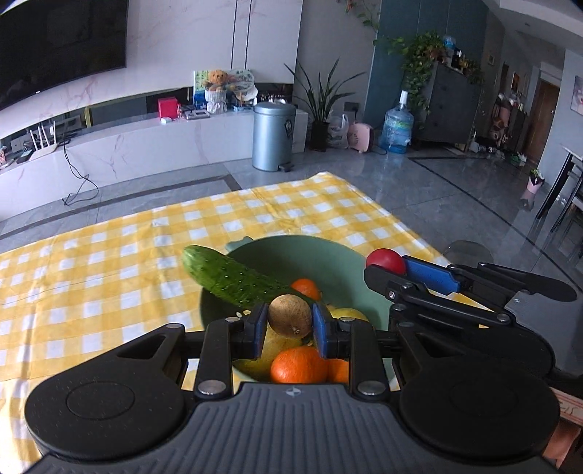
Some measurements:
How far into the scene is pixel (109, 229), counting from the camera (centimeters)? A rough figure will do. Just the number. 43
From pixel (508, 203), how far is pixel (282, 364) (centimeters)? A rough figure will do. Just the number. 259
Which is closest to the camera between pixel (508, 203) and pixel (139, 194)? pixel (139, 194)
